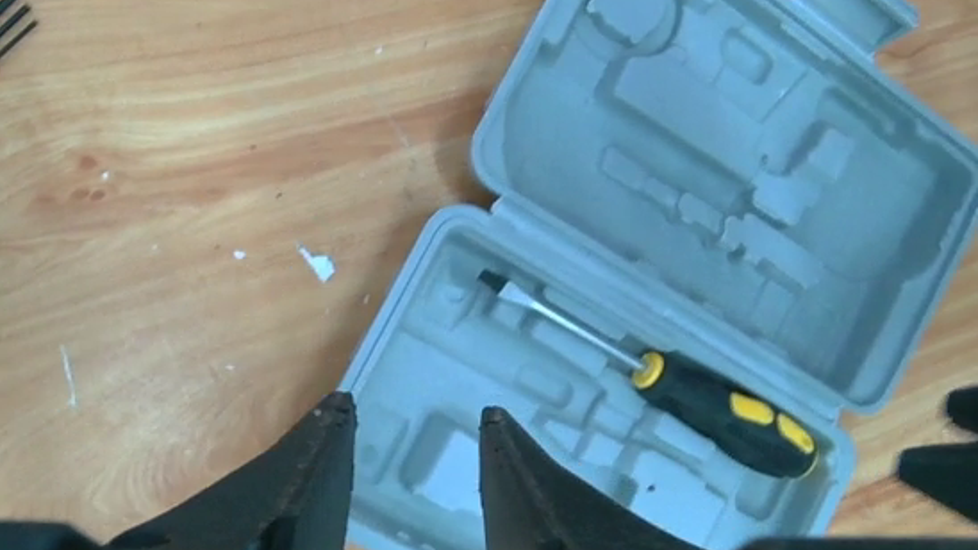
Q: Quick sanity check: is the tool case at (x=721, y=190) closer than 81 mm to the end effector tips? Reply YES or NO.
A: NO
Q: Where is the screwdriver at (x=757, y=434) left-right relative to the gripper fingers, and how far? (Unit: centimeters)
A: 12.8 cm right.
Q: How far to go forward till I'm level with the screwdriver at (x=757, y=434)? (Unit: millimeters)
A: Roughly 59 mm.
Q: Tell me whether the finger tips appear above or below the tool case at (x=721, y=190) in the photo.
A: Below.
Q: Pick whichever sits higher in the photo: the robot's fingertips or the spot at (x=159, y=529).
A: The robot's fingertips.
